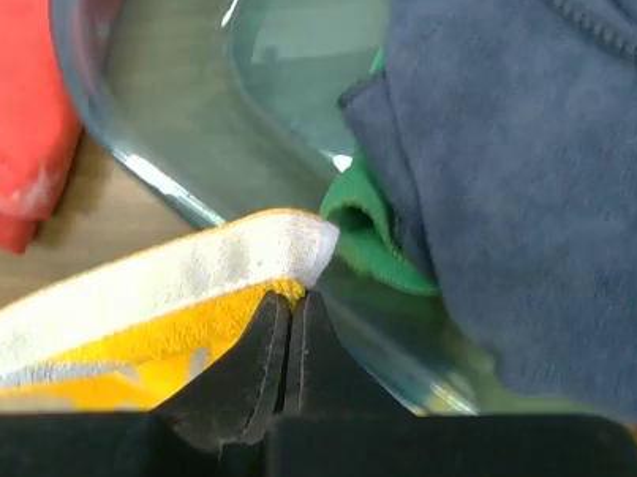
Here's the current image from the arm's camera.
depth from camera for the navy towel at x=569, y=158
Approximately 0.204 metres.
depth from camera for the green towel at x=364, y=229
Approximately 0.237 metres.
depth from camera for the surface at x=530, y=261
Approximately 0.201 metres.
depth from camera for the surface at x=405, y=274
Approximately 0.237 metres.
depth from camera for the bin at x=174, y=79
Approximately 0.307 metres.
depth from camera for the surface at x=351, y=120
Approximately 0.245 metres.
